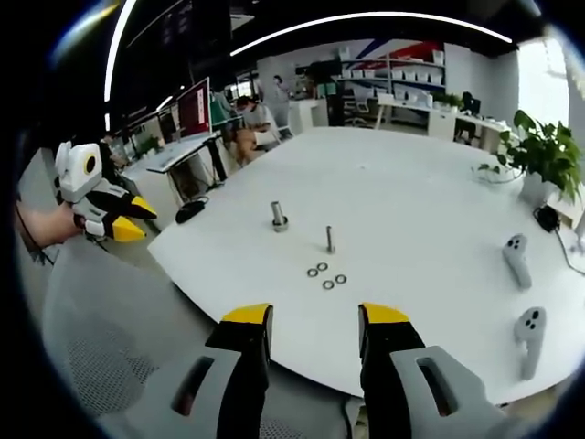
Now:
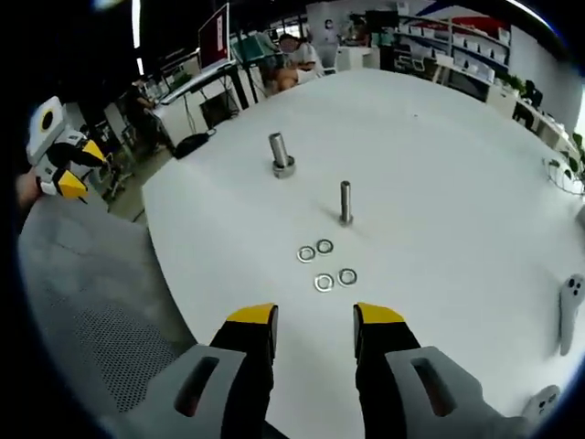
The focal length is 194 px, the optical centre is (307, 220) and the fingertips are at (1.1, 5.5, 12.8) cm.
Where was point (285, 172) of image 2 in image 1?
[282, 228]
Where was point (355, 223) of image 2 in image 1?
[337, 250]
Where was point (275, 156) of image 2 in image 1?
[275, 218]
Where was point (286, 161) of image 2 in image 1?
[282, 220]
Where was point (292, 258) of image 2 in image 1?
[304, 277]
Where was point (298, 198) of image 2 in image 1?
[296, 242]
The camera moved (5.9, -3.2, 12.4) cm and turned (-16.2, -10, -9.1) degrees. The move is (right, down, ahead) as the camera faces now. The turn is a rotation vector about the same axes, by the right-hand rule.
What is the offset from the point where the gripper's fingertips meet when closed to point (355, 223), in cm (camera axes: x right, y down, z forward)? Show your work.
Match in image 1: (337, 250)
Lens distortion: too large to triangulate
Estimated depth ≈ 21.3 cm
Right of the camera = (x - centre x) * depth / focal length = (355 - 307) * 21.3 / 194 = 5.3 cm
Down from the camera = (y - centre y) * depth / focal length = (223 - 220) * 21.3 / 194 = 0.3 cm
Offset = (right, down, depth) - fingertips = (5.3, 0.3, 21.3) - (1.1, 5.5, 12.8) = (4.2, -5.2, 8.5) cm
Between the fingers? no
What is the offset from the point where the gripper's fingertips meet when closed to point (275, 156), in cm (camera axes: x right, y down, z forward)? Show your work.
Match in image 1: (275, 218)
Lens distortion: small
Corrected for the turn = (275, 218) rotated by (16.2, 10, 9.1) degrees = (314, 159)
Shift in x = 314 - 275 = 39 px
Pixels from centre = 314 - 307 = 7 px
Depth = (focal length * move right - pixels from centre * move ahead) / shift = (194 * 5.9 - 7 * 12.4) / 39 = (1144.6 - 86.8) / 39 = 1057.8 / 39 = 27.1 cm
Right of the camera ≈ -4.6 cm
Down from the camera ≈ -9.3 cm
Offset = (right, down, depth) - fingertips = (-4.6, -9.3, 27.1) - (1.1, 5.5, 12.8) = (-5.7, -14.8, 14.3) cm
Between the fingers? no
